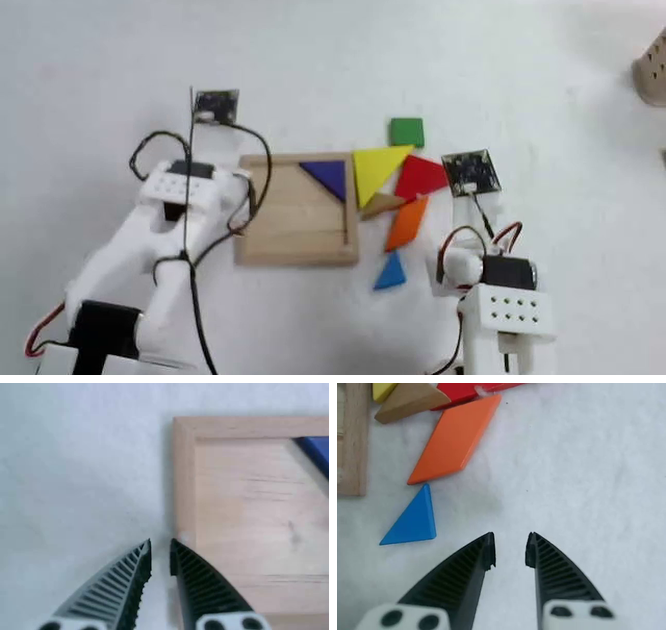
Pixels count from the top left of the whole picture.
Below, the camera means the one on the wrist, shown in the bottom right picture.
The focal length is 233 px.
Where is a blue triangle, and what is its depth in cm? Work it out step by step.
Location: (414, 522)
Opposite edges: (402, 513), (435, 538)
Size in pixels = √((435 - 402)² + (538 - 513)²) = 41 px
Physical size ≈ 2.6 cm
Distance from the camera = focal length × physical size / size in pixels = 233 × 2.6 / 41 = 14.8 cm
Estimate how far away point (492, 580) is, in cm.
16.3
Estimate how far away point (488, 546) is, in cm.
11.6
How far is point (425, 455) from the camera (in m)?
0.143
